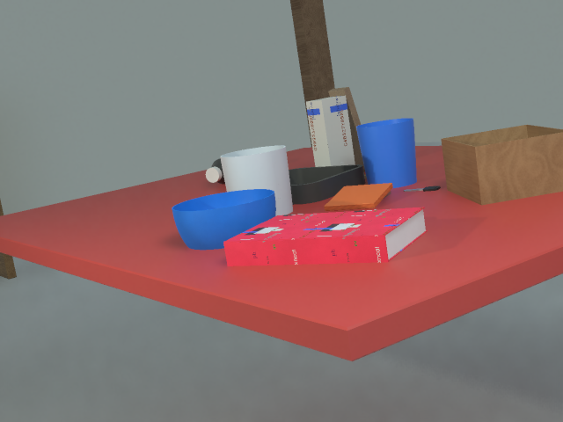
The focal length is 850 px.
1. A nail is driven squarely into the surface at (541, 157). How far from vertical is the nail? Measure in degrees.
90
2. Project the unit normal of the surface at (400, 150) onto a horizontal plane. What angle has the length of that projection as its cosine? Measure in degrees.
4
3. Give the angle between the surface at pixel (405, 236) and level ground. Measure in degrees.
90
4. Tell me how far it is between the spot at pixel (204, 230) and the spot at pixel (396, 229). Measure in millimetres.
274
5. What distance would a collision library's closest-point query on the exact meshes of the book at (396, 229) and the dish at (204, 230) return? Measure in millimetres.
13
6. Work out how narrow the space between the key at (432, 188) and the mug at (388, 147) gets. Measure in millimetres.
46
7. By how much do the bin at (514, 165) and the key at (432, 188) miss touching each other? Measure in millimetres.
18
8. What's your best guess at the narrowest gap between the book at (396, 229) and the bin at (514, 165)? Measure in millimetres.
139
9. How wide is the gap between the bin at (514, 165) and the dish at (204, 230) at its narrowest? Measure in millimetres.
263
